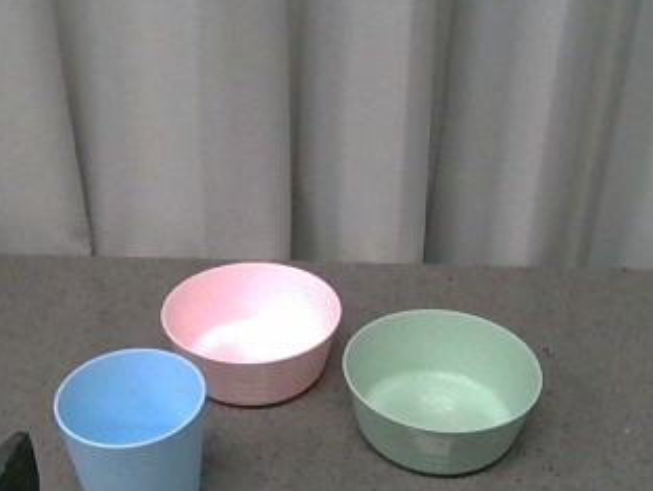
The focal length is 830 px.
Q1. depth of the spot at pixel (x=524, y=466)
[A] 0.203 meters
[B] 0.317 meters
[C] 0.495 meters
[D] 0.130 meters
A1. C

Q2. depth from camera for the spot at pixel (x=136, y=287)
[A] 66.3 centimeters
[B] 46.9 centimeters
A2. A

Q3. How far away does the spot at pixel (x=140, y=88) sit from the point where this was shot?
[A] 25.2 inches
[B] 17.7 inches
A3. A

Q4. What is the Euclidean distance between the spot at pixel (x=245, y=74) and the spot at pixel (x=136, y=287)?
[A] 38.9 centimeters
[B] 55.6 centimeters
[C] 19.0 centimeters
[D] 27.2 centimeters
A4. C

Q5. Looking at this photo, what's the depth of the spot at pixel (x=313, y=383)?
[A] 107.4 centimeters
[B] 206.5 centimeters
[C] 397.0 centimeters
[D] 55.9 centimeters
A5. D

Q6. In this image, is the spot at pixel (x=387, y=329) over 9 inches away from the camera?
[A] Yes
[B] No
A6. A

